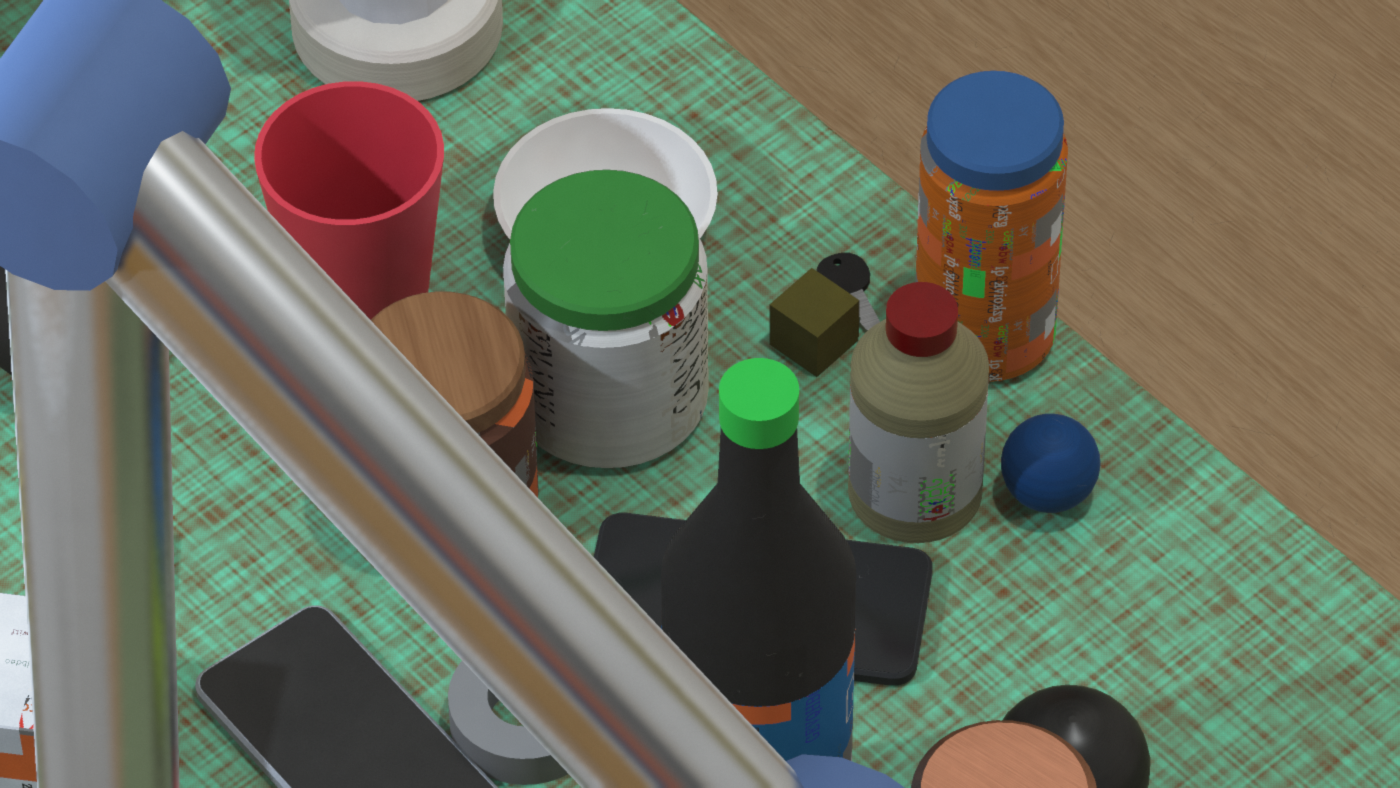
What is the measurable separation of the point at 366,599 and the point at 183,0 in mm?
359

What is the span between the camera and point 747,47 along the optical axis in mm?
3826

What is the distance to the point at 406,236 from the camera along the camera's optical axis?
2475 millimetres

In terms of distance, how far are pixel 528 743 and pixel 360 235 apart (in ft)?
0.774

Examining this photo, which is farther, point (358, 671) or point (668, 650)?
point (358, 671)

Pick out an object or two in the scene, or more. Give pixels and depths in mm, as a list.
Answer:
- bottle [917, 419]: 2409 mm

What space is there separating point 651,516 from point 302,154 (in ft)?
0.732

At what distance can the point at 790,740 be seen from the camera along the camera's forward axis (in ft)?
7.419

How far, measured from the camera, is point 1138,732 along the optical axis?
2.351m

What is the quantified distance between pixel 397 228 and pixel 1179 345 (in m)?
1.278

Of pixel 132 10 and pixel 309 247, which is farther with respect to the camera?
pixel 309 247

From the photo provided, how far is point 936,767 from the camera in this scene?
2270mm

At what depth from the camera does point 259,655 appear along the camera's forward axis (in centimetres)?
243.1

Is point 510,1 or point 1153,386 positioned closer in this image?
point 510,1

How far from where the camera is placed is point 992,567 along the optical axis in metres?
2.468

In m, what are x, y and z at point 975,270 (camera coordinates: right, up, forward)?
(0.118, 0.053, 2.465)

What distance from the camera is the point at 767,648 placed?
221.1cm

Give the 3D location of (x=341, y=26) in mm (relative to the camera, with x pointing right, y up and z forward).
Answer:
(-163, 167, 2617)
